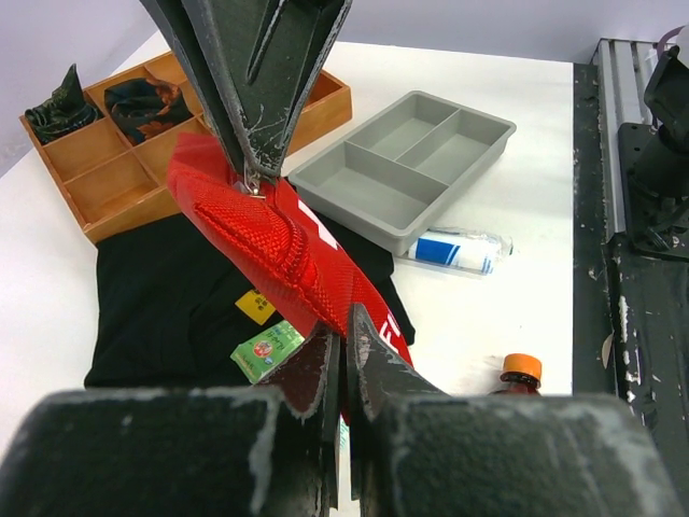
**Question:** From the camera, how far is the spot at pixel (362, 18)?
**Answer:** 0.71 metres.

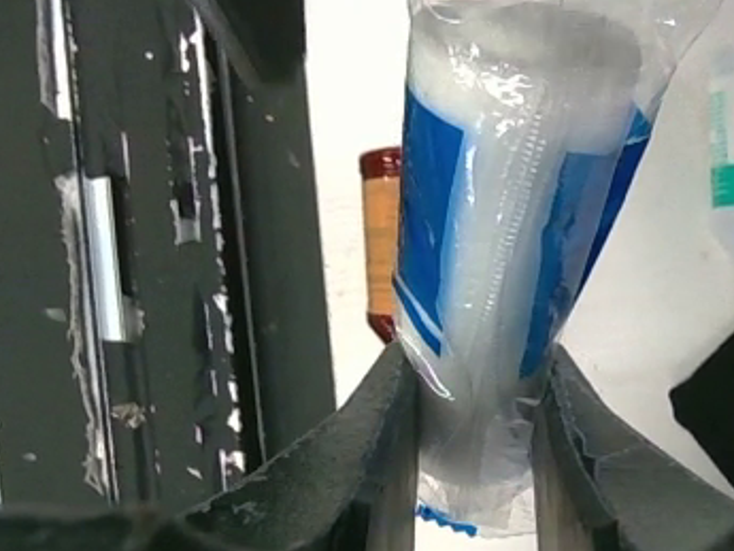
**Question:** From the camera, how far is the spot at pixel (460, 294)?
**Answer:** 0.12 metres.

